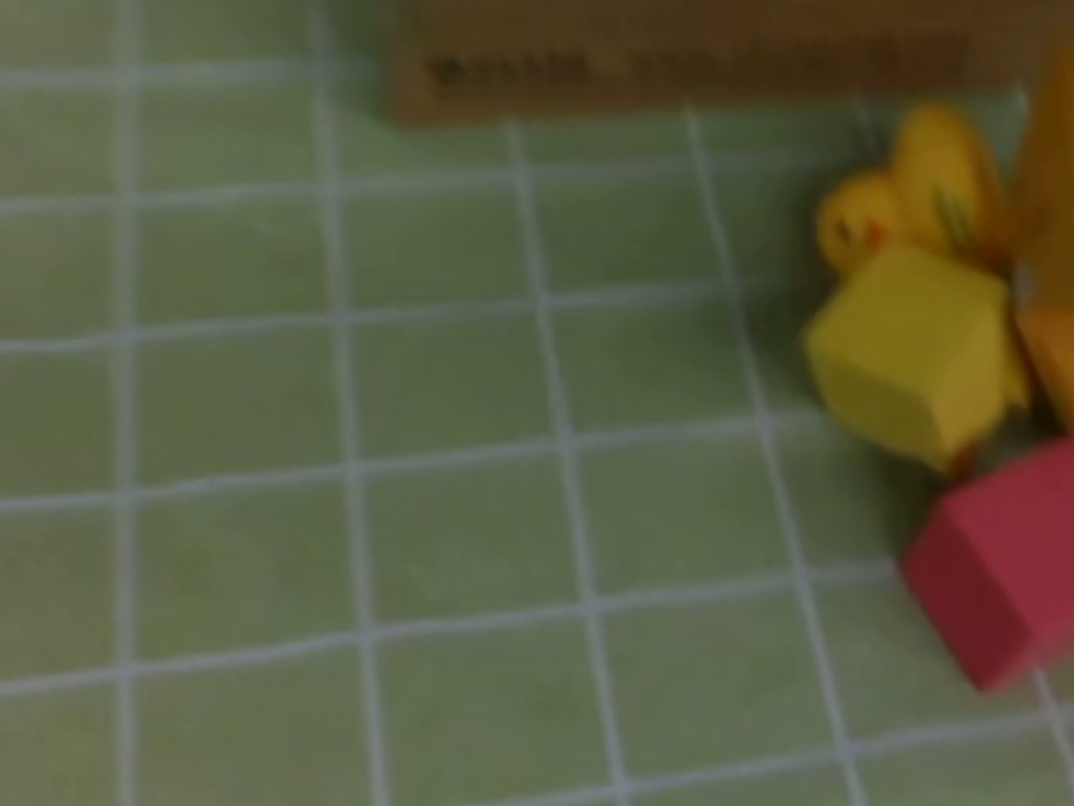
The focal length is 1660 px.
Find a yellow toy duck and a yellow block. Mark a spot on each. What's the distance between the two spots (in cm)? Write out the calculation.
Yellow toy duck: at (937, 197), depth: about 41.8 cm
Yellow block: at (912, 354), depth: about 38.0 cm
Gap across the image: about 3.9 cm
Depth gap = 41.8 - 38.0 = 3.8 cm
Total distance = sqrt(gap across the image^2 + depth gap^2) = sqrt(3.9^2 + 3.8^2) = 5.4 cm
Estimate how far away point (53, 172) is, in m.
0.421
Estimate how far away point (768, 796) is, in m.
0.356
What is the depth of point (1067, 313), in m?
0.378
